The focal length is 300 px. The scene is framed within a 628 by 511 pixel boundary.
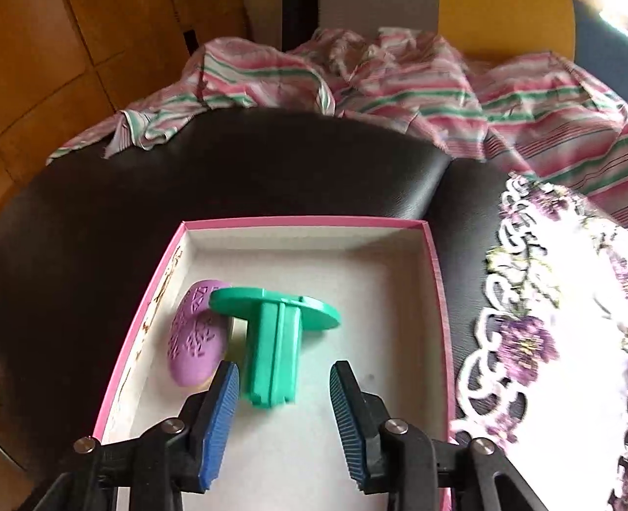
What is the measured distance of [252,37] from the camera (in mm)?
1134

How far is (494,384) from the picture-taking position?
155 mm

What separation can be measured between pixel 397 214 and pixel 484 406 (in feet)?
0.576

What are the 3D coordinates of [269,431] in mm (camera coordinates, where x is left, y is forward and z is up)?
(23, 147, -98)

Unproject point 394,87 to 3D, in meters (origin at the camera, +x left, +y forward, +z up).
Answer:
(-0.152, 0.480, 0.309)

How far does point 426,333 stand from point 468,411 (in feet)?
0.183

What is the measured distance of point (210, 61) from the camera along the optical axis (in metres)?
0.524

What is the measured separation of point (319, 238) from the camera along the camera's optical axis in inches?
8.68

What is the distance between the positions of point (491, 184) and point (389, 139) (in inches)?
5.50

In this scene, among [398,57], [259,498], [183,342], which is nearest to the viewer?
[259,498]

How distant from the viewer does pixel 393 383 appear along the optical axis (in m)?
0.160

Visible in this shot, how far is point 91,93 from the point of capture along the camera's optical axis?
657mm

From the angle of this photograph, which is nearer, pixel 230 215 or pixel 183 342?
pixel 183 342

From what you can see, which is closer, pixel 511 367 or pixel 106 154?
pixel 511 367

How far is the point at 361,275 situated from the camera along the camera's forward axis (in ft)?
0.698

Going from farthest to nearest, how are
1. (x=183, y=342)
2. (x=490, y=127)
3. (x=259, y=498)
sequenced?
(x=490, y=127)
(x=183, y=342)
(x=259, y=498)

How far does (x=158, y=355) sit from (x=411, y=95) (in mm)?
531

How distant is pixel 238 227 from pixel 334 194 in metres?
0.106

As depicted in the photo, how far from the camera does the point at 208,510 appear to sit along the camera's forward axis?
115 millimetres

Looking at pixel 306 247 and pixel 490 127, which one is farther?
pixel 490 127

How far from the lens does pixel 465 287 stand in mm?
203

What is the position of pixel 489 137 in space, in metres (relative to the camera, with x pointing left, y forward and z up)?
(-0.302, 0.426, 0.206)

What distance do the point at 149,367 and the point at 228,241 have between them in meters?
0.114
